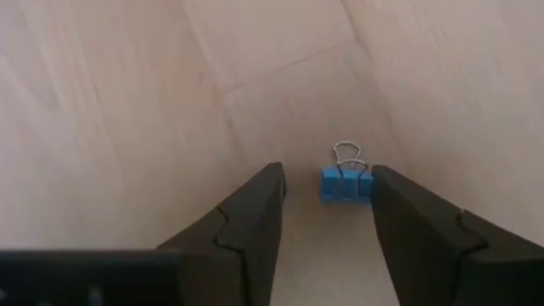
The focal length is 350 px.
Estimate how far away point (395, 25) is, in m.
0.106
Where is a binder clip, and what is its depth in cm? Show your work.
Location: (345, 182)
Endpoints: (321, 171), (369, 173)
Apparent size = √((369 - 321)² + (173 - 171)²) = 48 px
Real size ≈ 1.5 cm
Depth = focal length × real size / apparent size = 350 × 1.5 / 48 = 10.9 cm
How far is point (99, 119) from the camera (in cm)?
10.5
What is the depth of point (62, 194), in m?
0.105
